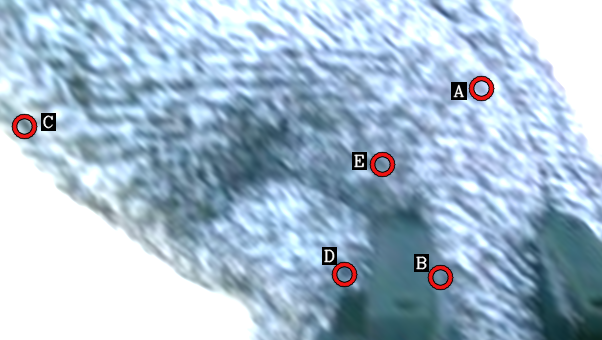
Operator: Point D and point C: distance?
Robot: approx. 43 millimetres
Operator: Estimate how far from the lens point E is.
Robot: approx. 85 millimetres
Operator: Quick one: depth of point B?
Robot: approx. 77 millimetres
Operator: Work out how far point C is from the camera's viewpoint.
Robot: approx. 84 millimetres
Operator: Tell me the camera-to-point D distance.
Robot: approx. 81 millimetres
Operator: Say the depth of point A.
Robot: approx. 92 millimetres
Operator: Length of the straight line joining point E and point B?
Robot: approx. 17 millimetres
